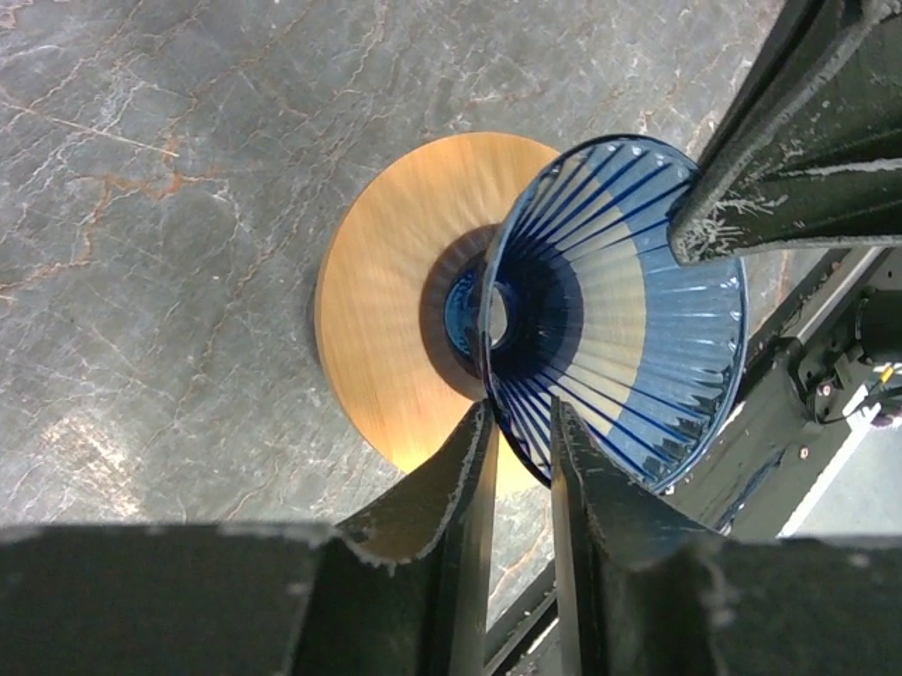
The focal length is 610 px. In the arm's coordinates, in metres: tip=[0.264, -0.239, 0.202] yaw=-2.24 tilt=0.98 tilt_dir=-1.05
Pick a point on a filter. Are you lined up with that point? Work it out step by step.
Filter: pixel (609, 330)
Going straight down, the gripper lands at: (448, 398)
Error right in the image: about 0.054 m
Error up in the image: about 0.022 m
Image right, in the arm's axes = (cos(yaw), sin(yaw)) = (cos(-2.24), sin(-2.24)) = (-0.620, -0.784)
Image up, in the arm's axes = (-sin(yaw), cos(yaw)) = (0.784, -0.620)
Move = error right * image right + error up * image up = 0.054 * (-0.620, -0.784) + 0.022 * (0.784, -0.620) = (-0.016, -0.056) m
Goal = tip + move = (0.264, -0.239) + (-0.016, -0.056) = (0.248, -0.295) m
Length of the move = sqrt((-0.016)^2 + (-0.056)^2) = 0.058 m
Lined up (within 0.02 m)? 0.058 >= 0.02, so no
